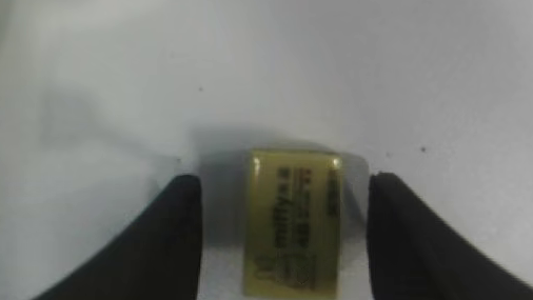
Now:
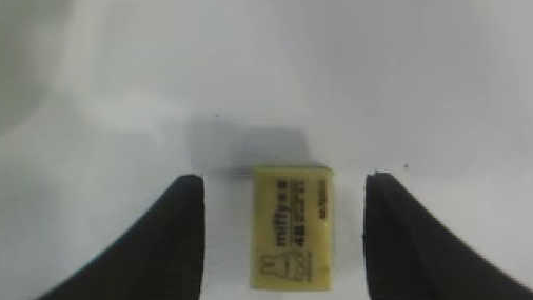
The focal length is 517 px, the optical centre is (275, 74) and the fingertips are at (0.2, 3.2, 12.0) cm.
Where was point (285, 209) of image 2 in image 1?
[287, 202]
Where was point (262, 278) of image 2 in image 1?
[258, 284]
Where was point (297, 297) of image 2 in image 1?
out of view
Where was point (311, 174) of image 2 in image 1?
[318, 161]
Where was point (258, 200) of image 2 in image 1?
[255, 191]
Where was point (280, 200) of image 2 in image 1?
[281, 192]
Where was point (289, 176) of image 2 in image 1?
[292, 163]
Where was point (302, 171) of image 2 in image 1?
[308, 157]
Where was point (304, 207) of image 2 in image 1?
[310, 201]
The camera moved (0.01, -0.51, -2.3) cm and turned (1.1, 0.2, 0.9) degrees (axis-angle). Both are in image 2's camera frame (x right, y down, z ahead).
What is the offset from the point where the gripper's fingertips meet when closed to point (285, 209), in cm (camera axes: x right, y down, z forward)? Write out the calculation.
In image 1: (287, 202)
Lens distortion: small
Corrected for the turn = (287, 202) rotated by (-1.1, -0.2, -0.9) degrees = (287, 212)
Disparity in y = 212 − 209 = 3 px, too small to triangulate
Depth ≈ 13.8 cm
Right of the camera = (x − centre x) × depth / focal length = (285 − 275) × 13.8 / 517 = 0.3 cm
Down from the camera = (y − centre y) × depth / focal length = (209 − 74) × 13.8 / 517 = 3.6 cm
Offset = (right, down, depth) − fingertips = (0.3, 3.6, 13.8) − (0.2, 3.2, 12.0) = (0.1, 0.4, 1.8) cm
Would the fingertips close on that exact spot? maybe
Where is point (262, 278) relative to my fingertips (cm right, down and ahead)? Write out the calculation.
In image 1: (258, 284)
Lens distortion: small
Corrected for the turn = (258, 284) rotated by (-1.1, -0.2, -0.9) degrees = (259, 296)
Disparity in y = 296 − 278 = 18 px
Pixels from centre = 296 − 74 = 222 px
Depth = (focal length × move down − pixels from centre × move ahead) / disparity = (517 × (-0.51) − 222 × (-2.3)) / 18 = (-263.67 − (-510.6)) / 18 = 246.93 / 18 = 13.7 cm
Right of the camera = (x − centre x) × depth / focal length = (262 − 275) × 13.7 / 517 = -0.3 cm
Down from the camera = (y − centre y) × depth / focal length = (278 − 74) × 13.7 / 517 = 5.4 cm
Offset = (right, down, depth) − fingertips = (-0.3, 5.4, 13.7) − (0.2, 3.2, 12.0) = (-0.5, 2.2, 1.7) cm
Would the fingertips close on that exact spot? no
